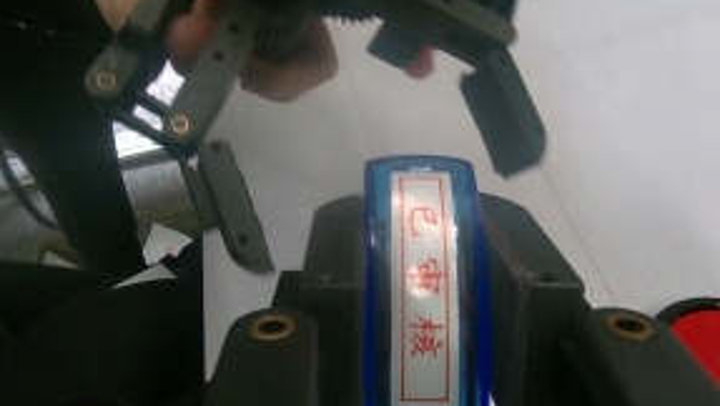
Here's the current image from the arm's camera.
How much distance lies between point 171,231 and point 131,314, point to point (centimetres)? 88.1 centimetres
need distance point 86,304 to point 18,114
(Unit: centimetres) 18.1 centimetres
From the camera, how far is point 171,231 (centimetres)? 113.7 centimetres
If I'm looking through this camera, how far away is point 18,114 (centimetres)? 39.5 centimetres
Need depth of point 219,1 from the camera. (Unit: centimetres) 16.8 centimetres
